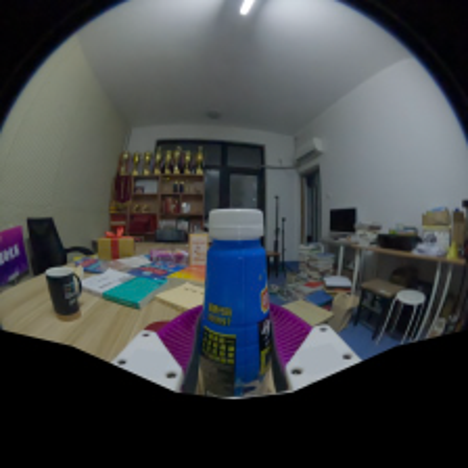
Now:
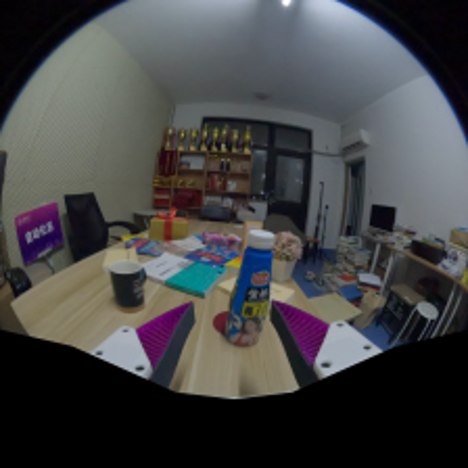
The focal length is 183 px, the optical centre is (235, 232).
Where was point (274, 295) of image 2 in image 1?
hidden
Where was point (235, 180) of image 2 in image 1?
[189, 202]
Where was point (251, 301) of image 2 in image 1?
moved
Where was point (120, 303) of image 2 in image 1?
[57, 311]
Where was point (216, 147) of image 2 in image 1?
[169, 169]
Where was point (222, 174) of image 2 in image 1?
[176, 197]
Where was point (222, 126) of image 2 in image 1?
[175, 148]
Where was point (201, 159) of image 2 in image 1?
[155, 183]
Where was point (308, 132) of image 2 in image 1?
[260, 148]
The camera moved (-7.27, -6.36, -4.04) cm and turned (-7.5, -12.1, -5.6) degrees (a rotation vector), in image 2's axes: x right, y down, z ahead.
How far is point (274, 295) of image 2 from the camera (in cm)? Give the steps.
In image 1: hidden, so can't triangulate
Depth by eye ≈ 47.7 cm
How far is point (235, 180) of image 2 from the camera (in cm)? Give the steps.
In image 1: (189, 202)
Lens distortion: small
Corrected for the turn = (189, 202) rotated by (7.5, 12.1, 5.6) degrees = (232, 175)
Shift in y = 175 - 180 = -5 px, too small to triangulate
Depth by eye ≈ 335.7 cm
